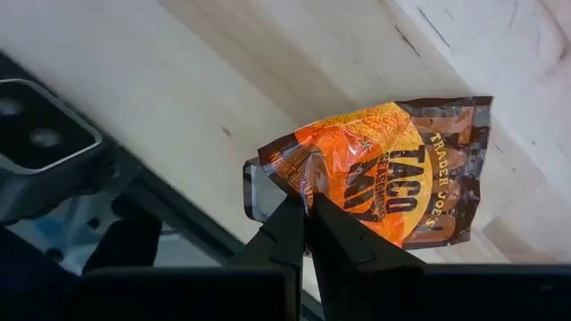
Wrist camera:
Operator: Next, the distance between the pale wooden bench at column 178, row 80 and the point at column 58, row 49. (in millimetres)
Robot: 57 millimetres
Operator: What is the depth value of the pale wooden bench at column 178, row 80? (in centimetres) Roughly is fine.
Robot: 14 centimetres
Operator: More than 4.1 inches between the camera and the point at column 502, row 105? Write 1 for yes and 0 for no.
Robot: 1
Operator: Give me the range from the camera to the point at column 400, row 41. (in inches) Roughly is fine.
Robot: 5 inches
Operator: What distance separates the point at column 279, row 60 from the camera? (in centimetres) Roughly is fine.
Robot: 14 centimetres
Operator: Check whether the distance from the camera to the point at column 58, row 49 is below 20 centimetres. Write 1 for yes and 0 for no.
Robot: 1
